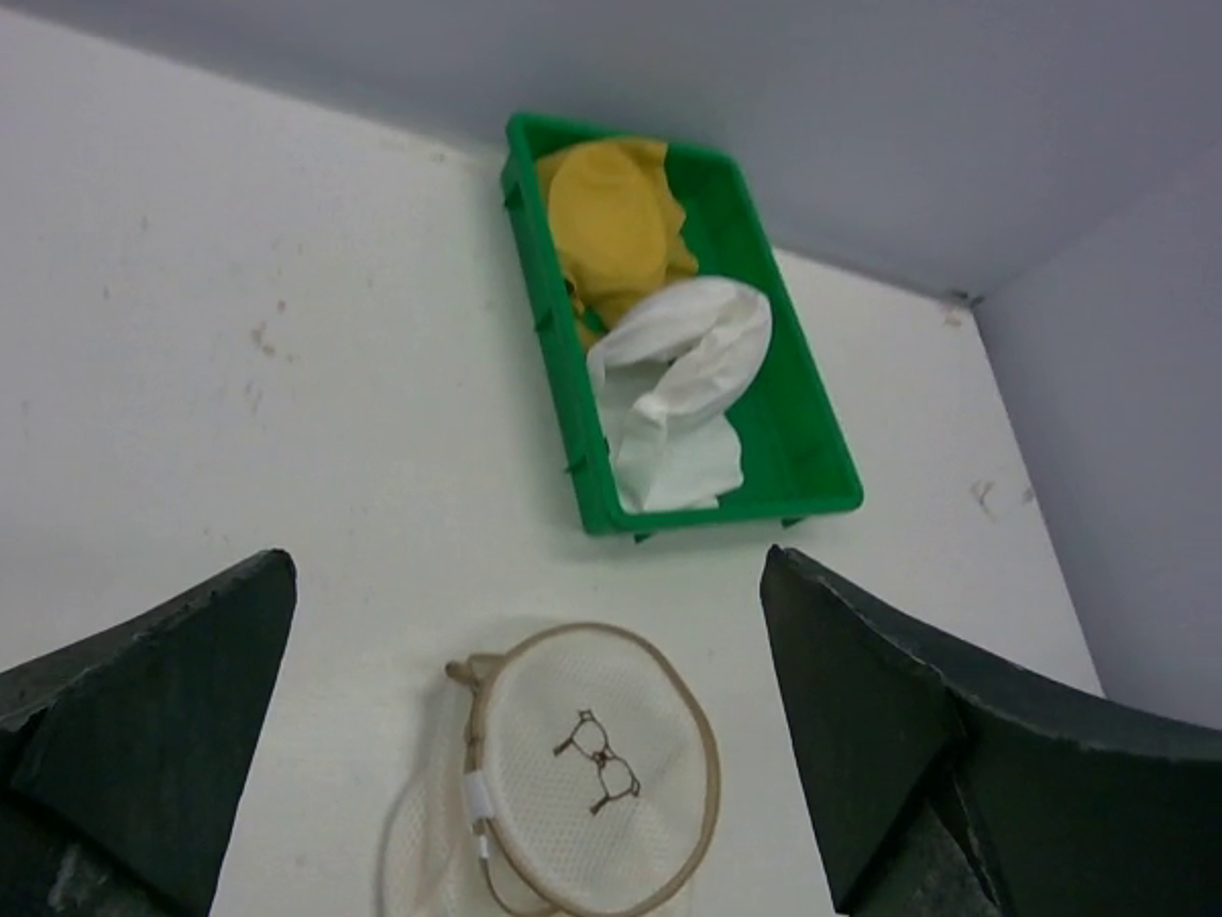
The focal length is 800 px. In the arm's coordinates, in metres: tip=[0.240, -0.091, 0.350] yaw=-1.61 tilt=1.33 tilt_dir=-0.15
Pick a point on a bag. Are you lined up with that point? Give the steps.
Bag: at (591, 763)
Spot straight below the gripper: (291, 741)
Gap right in the picture ~ 0.162 m
Gap up in the picture ~ -0.010 m
Picture right, in the arm's axes = (cos(yaw), sin(yaw)) = (cos(-1.61), sin(-1.61)) = (-0.039, -0.999)
Picture up, in the arm's axes = (-sin(yaw), cos(yaw)) = (0.999, -0.039)
Move = gap right * picture right + gap up * picture up = 0.162 * (-0.039, -0.999) + (-0.010) * (0.999, -0.039) = (-0.016, -0.161) m
Goal = tip + move = (0.240, -0.091) + (-0.016, -0.161) = (0.224, -0.252) m
Length of the move = sqrt((-0.016)**2 + (-0.161)**2) = 0.162 m
Lined up (within 0.02 m)? 0.162 >= 0.02, so no
